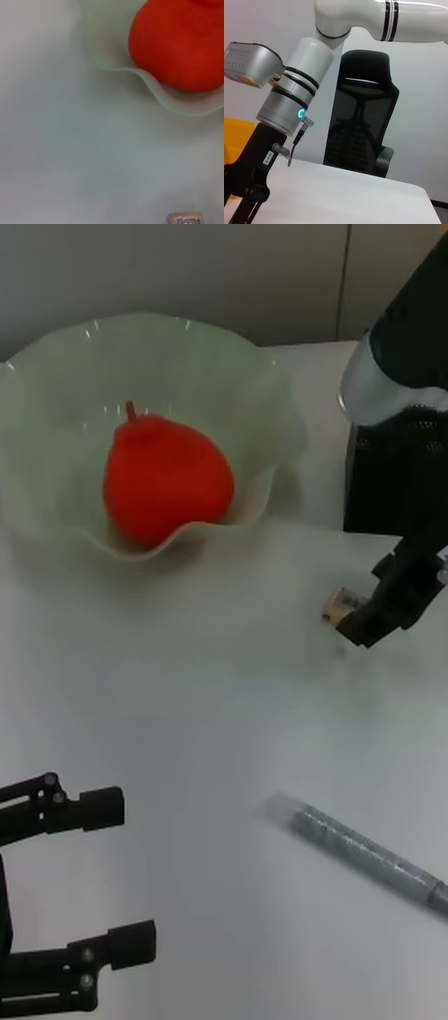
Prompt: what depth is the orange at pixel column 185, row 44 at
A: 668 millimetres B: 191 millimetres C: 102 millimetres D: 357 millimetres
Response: B: 191 millimetres

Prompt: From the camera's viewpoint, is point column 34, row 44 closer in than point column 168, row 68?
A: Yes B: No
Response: B: No

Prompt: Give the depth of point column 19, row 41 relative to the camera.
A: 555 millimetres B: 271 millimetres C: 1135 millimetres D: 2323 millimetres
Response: B: 271 millimetres

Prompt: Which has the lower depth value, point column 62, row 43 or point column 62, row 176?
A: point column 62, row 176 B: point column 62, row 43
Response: A: point column 62, row 176

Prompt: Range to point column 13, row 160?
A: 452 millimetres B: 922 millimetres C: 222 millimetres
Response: C: 222 millimetres

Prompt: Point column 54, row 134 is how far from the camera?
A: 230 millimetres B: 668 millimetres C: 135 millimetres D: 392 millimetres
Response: A: 230 millimetres

